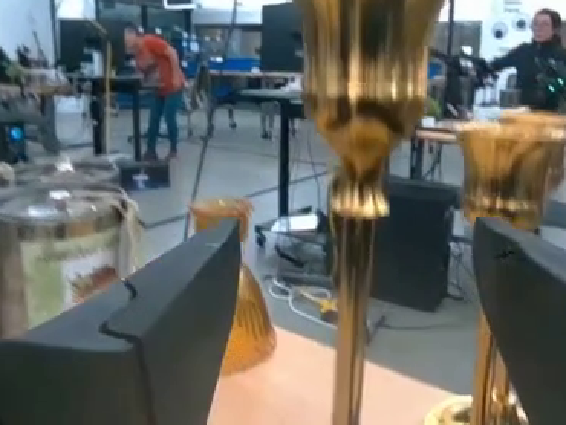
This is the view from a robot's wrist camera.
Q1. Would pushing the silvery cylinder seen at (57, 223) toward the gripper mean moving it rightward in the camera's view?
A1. yes

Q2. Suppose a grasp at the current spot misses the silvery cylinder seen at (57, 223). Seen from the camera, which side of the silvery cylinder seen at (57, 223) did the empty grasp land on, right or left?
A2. right

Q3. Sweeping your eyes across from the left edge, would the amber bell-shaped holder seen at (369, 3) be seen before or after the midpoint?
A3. after

